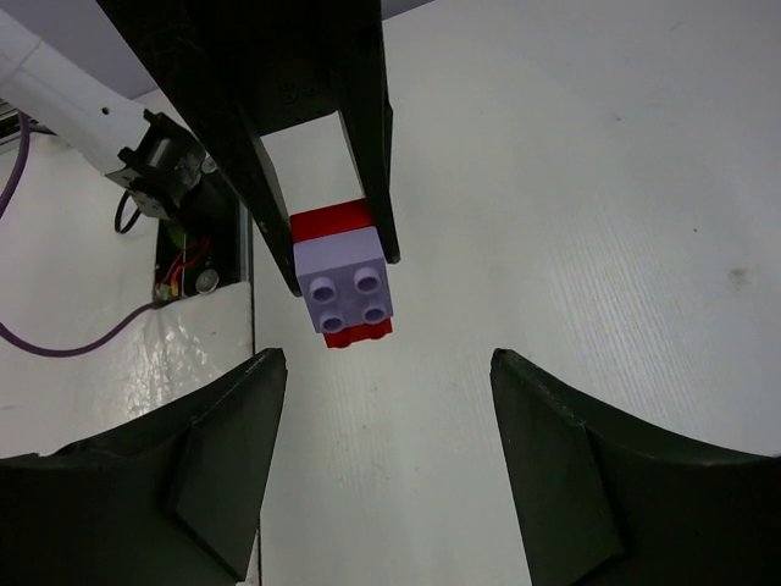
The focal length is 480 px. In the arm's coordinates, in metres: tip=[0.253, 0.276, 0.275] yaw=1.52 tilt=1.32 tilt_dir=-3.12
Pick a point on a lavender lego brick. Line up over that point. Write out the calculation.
Lavender lego brick: at (339, 267)
Spot straight below the gripper: (482, 463)
Offset right in the image ≈ -0.017 m
Offset up in the image ≈ 0.033 m
Image right, in the arm's axes = (cos(yaw), sin(yaw)) = (cos(1.52), sin(1.52)) = (0.051, 0.999)
Image up, in the arm's axes = (-sin(yaw), cos(yaw)) = (-0.999, 0.051)
Move = offset right · image right + offset up · image up = -0.017 · (0.051, 0.999) + 0.033 · (-0.999, 0.051) = (-0.034, -0.015) m
Target = tip + move = (0.253, 0.276) + (-0.034, -0.015) = (0.219, 0.261) m
Length of the move = √((-0.034)² + (-0.015)²) = 0.037 m
Already lined up (within 0.02 m)? 0.037 ≥ 0.02, so no
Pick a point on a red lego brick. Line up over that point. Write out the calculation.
Red lego brick: at (359, 332)
Spot straight below the gripper: (482, 463)
Offset right in the image ≈ -0.023 m
Offset up in the image ≈ 0.027 m
Image right, in the arm's axes = (cos(yaw), sin(yaw)) = (cos(1.52), sin(1.52)) = (0.051, 0.999)
Image up, in the arm's axes = (-sin(yaw), cos(yaw)) = (-0.999, 0.051)
Move = offset right · image right + offset up · image up = -0.023 · (0.051, 0.999) + 0.027 · (-0.999, 0.051) = (-0.028, -0.022) m
Target = tip + move = (0.253, 0.276) + (-0.028, -0.022) = (0.225, 0.254) m
Length of the move = √((-0.028)² + (-0.022)²) = 0.036 m
Already lined up (within 0.02 m)? 0.036 ≥ 0.02, so no
